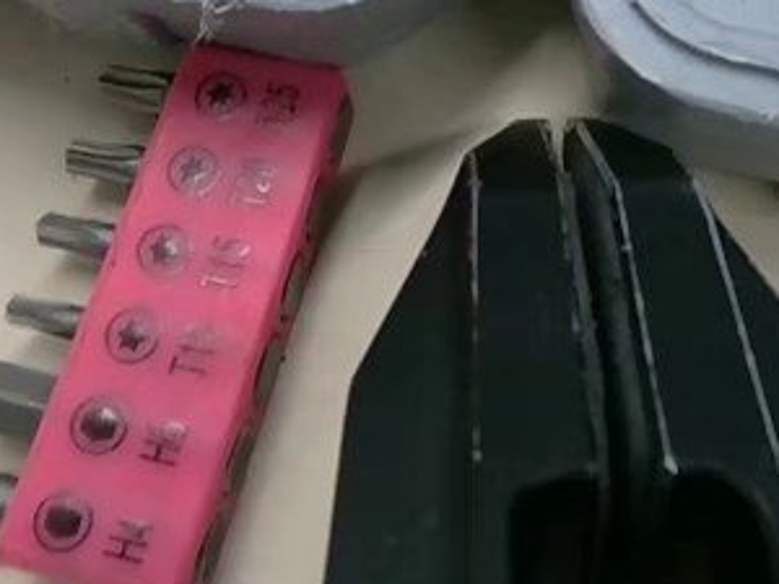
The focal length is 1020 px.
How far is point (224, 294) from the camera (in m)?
0.089
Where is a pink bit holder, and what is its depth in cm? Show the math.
Pixel: (177, 323)
Opposite edges: (95, 292), (282, 353)
Size in the image = sqrt((282 - 95)**2 + (353 - 292)**2) = 197 px
Actual size ~ 1.7 cm
Distance = focal length * actual size / size in the image = 1020 * 1.7 / 197 = 8.8 cm
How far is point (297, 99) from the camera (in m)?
0.095
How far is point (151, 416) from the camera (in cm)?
8.6
